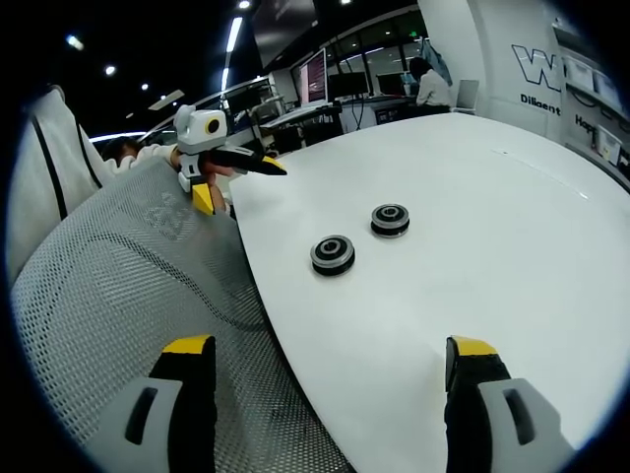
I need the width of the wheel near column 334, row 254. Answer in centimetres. 4.3 centimetres
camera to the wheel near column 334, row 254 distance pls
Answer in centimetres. 19.5 centimetres
